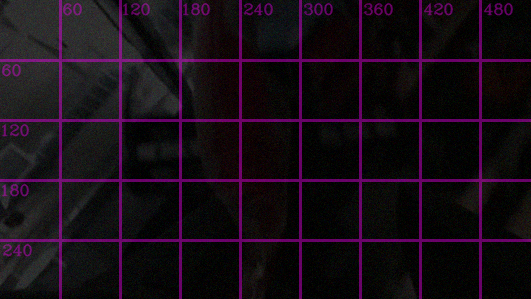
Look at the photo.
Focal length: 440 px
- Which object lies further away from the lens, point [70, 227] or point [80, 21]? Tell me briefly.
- Point [70, 227] is further away.
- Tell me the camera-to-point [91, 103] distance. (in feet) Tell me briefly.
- Somewhere near 13.5ft.
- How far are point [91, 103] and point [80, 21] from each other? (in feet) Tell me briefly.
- I'd say 2.7ft.
